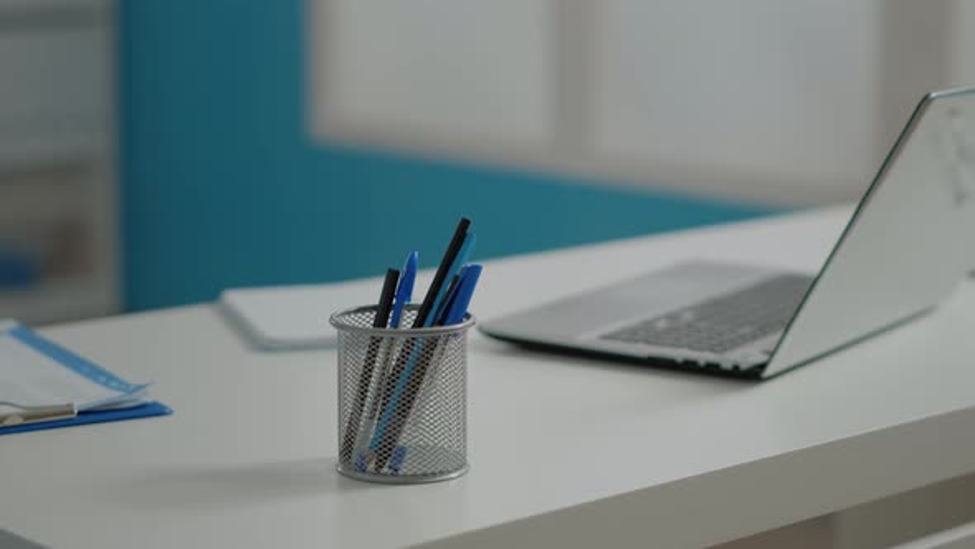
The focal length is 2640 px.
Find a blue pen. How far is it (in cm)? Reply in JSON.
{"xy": [417, 353], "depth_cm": 162.0}
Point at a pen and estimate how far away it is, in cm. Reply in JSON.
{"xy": [413, 361], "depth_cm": 162.0}
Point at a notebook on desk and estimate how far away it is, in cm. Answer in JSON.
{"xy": [294, 311], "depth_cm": 208.5}
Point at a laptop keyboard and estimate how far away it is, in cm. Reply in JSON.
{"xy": [722, 318], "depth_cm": 203.9}
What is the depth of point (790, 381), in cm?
187.8
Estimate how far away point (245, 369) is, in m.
1.923
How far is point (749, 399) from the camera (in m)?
1.825
